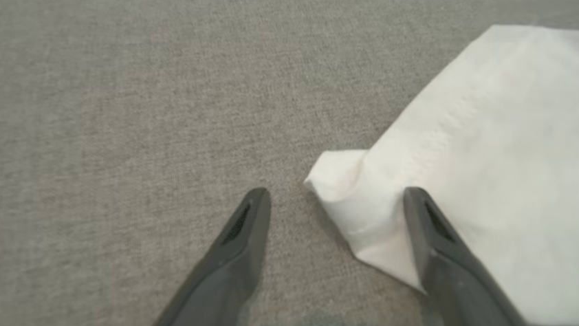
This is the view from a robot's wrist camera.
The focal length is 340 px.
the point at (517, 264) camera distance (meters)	0.08
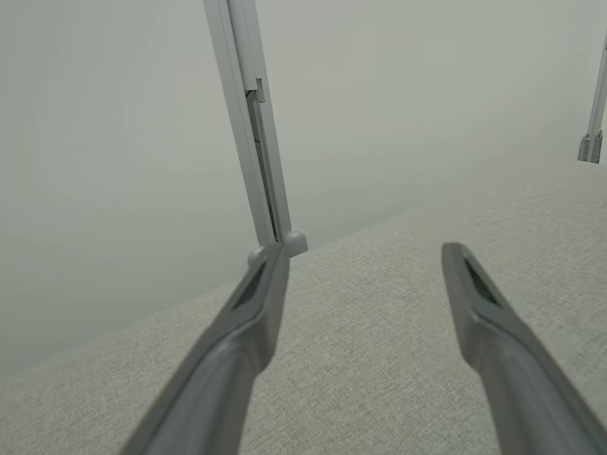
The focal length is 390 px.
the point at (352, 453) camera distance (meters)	0.19
